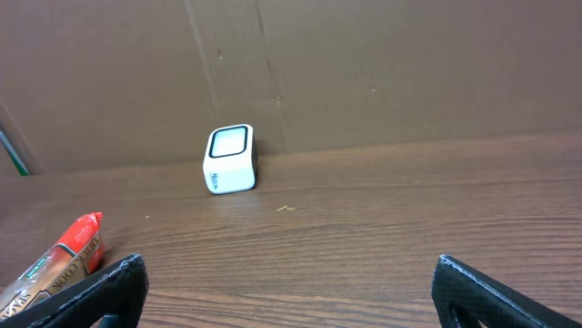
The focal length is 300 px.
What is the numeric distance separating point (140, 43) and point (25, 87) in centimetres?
38.8

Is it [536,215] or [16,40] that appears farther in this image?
[16,40]

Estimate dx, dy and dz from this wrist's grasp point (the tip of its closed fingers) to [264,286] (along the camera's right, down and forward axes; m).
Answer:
(-0.027, 0.103, 0.234)

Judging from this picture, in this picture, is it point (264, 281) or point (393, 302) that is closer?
point (393, 302)

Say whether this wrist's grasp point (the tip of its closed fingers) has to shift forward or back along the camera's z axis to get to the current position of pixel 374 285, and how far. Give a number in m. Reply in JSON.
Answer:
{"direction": "forward", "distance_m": 0.209}

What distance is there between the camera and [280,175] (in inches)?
22.38

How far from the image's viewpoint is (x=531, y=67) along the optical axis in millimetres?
492

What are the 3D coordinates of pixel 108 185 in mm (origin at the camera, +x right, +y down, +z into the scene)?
(-419, 53, 684)

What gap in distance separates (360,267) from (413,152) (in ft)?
0.987

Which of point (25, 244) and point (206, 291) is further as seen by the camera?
point (25, 244)

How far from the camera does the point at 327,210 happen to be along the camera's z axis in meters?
0.437

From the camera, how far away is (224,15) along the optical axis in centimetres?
56.5

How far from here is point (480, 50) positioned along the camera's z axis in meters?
0.497

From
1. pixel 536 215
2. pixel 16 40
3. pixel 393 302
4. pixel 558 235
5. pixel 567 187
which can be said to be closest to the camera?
pixel 393 302

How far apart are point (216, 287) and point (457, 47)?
0.532m

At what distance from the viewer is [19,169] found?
2.962 feet

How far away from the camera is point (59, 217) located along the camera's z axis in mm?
579

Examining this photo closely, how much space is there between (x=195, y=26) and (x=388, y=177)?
0.468 metres

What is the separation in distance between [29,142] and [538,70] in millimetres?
1227

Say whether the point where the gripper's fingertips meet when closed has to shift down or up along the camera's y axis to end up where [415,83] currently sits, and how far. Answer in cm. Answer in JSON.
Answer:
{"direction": "up", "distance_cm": 18.1}

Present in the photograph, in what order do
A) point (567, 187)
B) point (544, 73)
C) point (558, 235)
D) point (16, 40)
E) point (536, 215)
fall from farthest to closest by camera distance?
point (16, 40), point (544, 73), point (567, 187), point (536, 215), point (558, 235)

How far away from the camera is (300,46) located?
559mm

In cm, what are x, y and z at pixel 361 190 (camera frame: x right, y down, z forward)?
(11.6, 4.4, 46.6)

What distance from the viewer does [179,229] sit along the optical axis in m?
0.463

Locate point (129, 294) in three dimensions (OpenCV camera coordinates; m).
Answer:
(-0.046, 0.039, 0.085)

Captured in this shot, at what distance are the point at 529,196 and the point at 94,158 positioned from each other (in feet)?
3.149

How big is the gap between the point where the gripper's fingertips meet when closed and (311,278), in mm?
252
